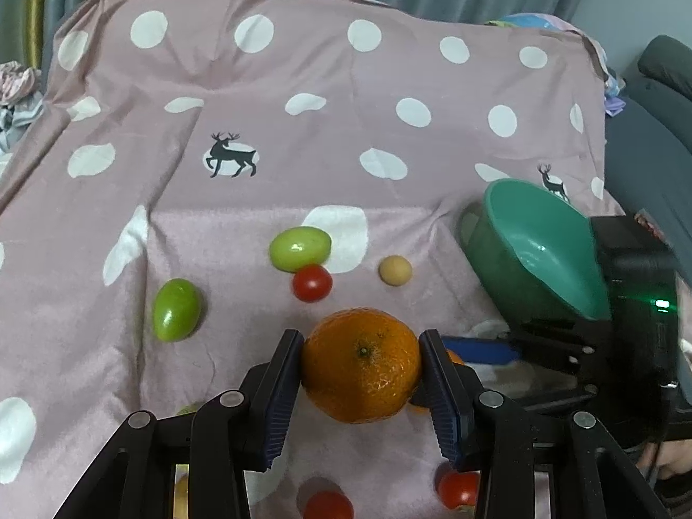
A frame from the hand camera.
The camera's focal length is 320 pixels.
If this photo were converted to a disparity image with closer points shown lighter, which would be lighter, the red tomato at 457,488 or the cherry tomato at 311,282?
The red tomato
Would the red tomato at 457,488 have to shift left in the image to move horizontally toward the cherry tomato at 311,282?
Yes
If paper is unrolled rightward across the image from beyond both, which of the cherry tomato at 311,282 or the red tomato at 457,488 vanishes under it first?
The cherry tomato
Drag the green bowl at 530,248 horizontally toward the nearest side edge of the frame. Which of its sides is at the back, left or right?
Left
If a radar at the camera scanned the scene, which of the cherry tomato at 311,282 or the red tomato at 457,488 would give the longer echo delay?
The cherry tomato
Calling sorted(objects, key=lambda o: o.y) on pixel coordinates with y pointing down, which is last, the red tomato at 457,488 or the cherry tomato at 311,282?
The red tomato
